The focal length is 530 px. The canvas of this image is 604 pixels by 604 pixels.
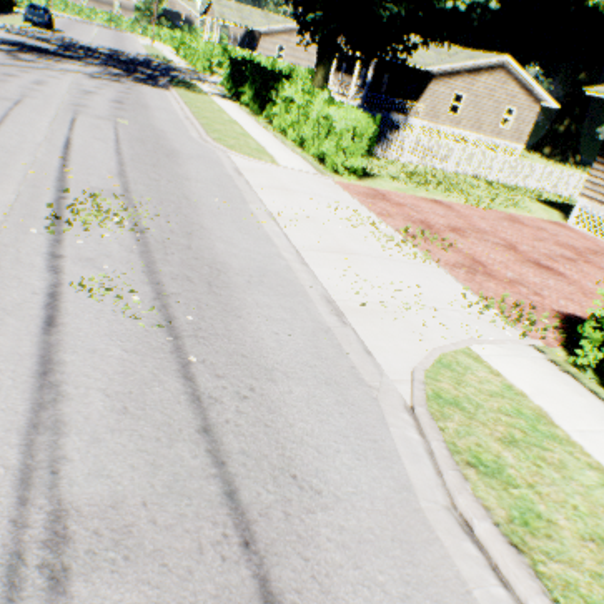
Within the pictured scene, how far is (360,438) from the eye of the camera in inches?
205

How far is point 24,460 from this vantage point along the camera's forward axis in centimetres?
403

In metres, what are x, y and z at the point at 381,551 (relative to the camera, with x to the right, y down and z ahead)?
(0.62, 1.95, 4.03)

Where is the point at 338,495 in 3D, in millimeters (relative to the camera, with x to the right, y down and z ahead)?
(317, 1659, 4463)

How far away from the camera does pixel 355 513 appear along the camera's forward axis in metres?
4.33

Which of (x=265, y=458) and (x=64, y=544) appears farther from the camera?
(x=265, y=458)

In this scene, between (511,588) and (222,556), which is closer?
(222,556)

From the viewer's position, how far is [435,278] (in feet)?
34.1

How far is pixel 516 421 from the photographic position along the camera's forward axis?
238 inches

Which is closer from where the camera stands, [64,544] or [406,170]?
[64,544]

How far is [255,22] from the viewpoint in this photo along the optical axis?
6454cm

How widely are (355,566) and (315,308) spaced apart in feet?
14.2

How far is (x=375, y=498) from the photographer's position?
14.9ft

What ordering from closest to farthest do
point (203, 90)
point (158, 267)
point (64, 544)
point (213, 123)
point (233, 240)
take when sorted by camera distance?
point (64, 544) < point (158, 267) < point (233, 240) < point (213, 123) < point (203, 90)

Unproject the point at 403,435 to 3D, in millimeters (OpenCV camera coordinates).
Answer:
(1057, 1393, 5436)

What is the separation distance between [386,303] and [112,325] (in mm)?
4304

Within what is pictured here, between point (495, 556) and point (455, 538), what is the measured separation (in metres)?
0.33

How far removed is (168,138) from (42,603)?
1520 centimetres

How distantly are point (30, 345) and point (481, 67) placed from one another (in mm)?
42377

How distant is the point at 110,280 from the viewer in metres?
7.04

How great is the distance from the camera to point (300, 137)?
67.1 ft

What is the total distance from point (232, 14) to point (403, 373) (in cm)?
6727

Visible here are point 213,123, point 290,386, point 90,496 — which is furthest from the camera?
point 213,123
